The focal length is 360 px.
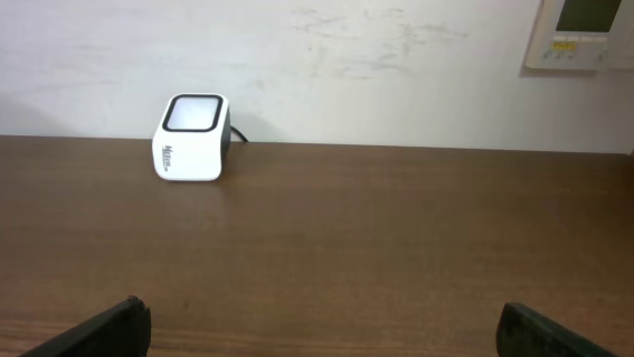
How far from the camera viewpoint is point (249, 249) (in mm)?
380

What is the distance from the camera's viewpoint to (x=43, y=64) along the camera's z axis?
0.57 metres

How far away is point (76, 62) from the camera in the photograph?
572 mm

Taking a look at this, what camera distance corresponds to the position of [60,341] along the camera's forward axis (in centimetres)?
6.8

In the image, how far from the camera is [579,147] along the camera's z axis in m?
0.65

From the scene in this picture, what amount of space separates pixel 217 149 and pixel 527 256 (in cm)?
39.1

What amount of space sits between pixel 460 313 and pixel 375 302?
74mm

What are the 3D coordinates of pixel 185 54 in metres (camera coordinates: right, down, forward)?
(-0.205, -0.193, 0.569)

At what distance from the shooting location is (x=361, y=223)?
42.7 cm

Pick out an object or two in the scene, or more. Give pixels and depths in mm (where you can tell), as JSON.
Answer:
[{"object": "white control panel", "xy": [596, 29], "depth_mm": 559}, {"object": "thin dark cable", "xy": [237, 133]}, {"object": "pale wall", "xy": [337, 53], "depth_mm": 571}]

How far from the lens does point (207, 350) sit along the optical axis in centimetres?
27.3

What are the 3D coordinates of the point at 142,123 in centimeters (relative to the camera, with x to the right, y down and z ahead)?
(-29.6, -9.3, 62.0)

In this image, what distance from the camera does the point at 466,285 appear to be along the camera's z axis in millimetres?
340

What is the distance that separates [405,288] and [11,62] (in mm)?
669

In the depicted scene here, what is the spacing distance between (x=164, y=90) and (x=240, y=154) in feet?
0.54

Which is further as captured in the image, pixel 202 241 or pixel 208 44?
pixel 208 44

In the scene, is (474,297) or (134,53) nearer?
(474,297)

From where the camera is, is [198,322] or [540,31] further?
[540,31]
